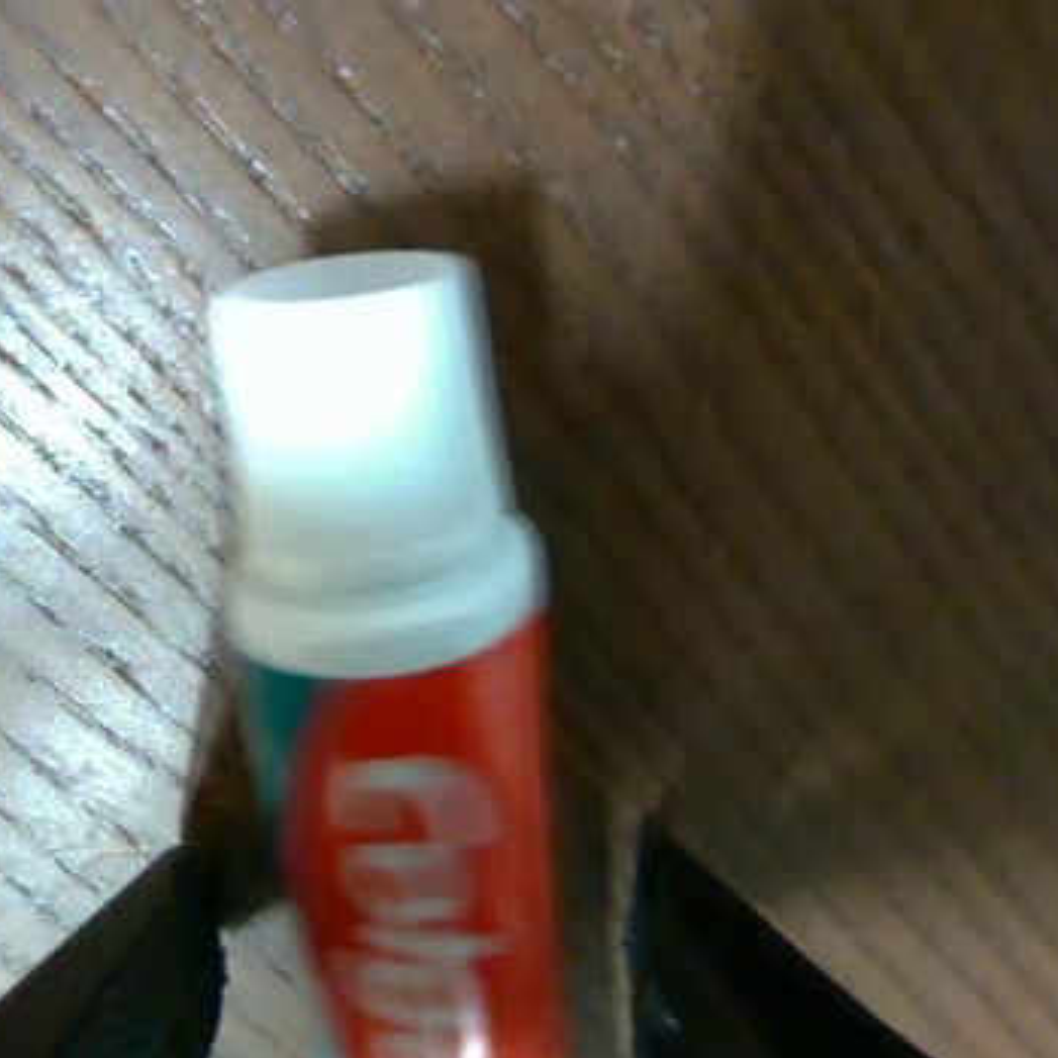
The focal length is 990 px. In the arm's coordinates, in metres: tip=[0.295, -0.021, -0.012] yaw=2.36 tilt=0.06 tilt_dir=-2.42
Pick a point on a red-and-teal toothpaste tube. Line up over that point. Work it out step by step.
Red-and-teal toothpaste tube: pixel (383, 589)
Where the gripper would land: (391, 896)
Error right in the image ≈ -0.001 m
Error up in the image ≈ 0.039 m
Image right, in the arm's axes = (cos(yaw), sin(yaw)) = (cos(2.36), sin(2.36)) = (-0.710, 0.704)
Image up, in the arm's axes = (-sin(yaw), cos(yaw)) = (-0.704, -0.710)
Move = error right * image right + error up * image up = -0.001 * (-0.710, 0.704) + 0.039 * (-0.704, -0.710) = (-0.027, -0.028) m
New position = tip + move = (0.295, -0.021) + (-0.027, -0.028) = (0.268, -0.049) m
Distance to move = sqrt((-0.027)^2 + (-0.028)^2) = 0.039 m
Already lined up (within 0.02 m)? 0.039 >= 0.02, so no
